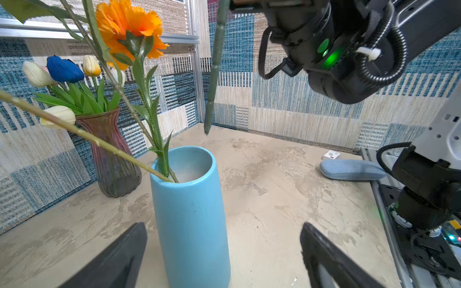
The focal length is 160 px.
Operator: In a horizontally flipped copy of this photo, which side would the deep-blue rose near column 64, row 71 be on compared with the light blue vase, right or left?
Robot: Right
Operator: If you number the objects in this photo along a horizontal line so that the light blue vase gets a larger number than the deep-blue rose near column 64, row 71, do you start counting from the right or left?
Robot: Left
Operator: Does the deep-blue rose near column 64, row 71 fall short of being as close to the camera as the leaf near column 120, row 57?
Robot: Yes
